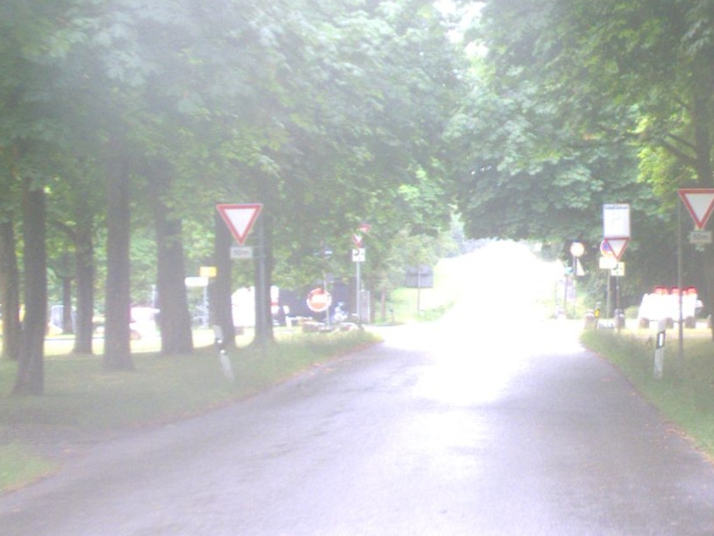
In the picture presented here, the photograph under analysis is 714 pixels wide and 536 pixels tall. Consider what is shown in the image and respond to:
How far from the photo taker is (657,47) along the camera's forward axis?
188ft

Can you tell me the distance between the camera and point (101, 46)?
33.6 meters

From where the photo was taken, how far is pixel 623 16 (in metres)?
48.2

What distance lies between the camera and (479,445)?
27.1 m

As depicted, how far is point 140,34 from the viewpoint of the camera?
3234 cm

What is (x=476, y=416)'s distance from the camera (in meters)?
32.4

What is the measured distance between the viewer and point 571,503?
20.1 meters

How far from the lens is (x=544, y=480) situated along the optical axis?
22115mm
